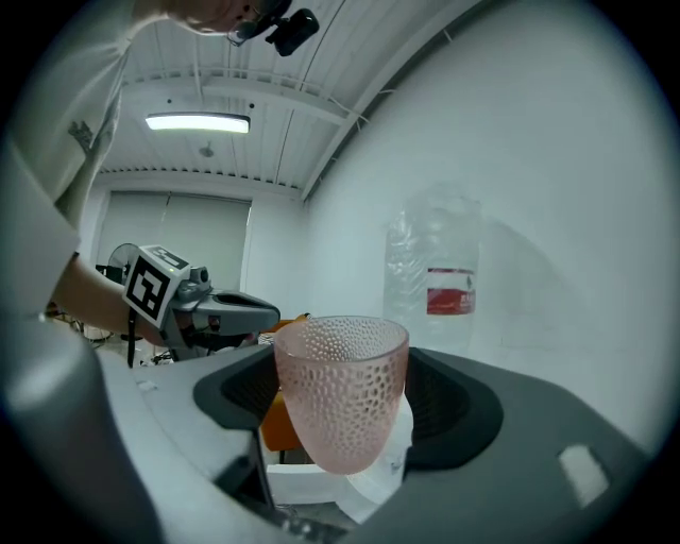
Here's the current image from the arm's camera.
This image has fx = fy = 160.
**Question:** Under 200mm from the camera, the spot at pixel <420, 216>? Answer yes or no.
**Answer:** No.

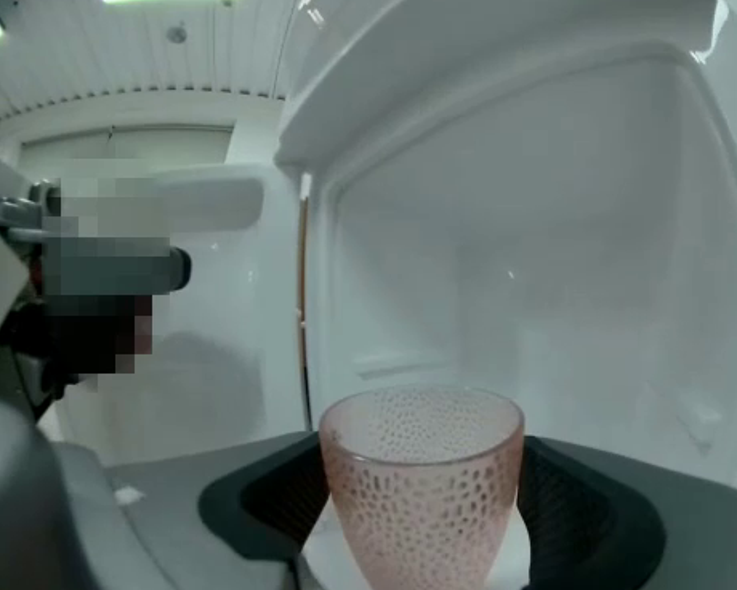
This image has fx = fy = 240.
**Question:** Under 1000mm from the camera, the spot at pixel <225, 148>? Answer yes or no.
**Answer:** No.

